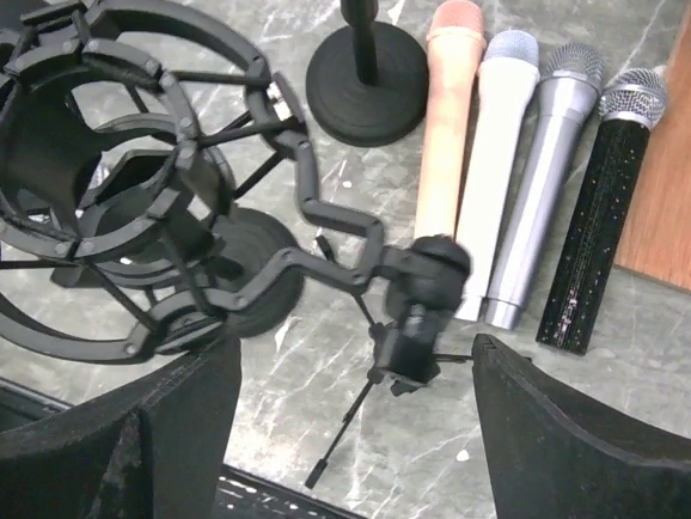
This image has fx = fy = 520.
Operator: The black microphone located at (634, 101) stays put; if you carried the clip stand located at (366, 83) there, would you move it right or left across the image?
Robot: right
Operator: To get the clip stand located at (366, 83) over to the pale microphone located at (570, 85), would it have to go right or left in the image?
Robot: right
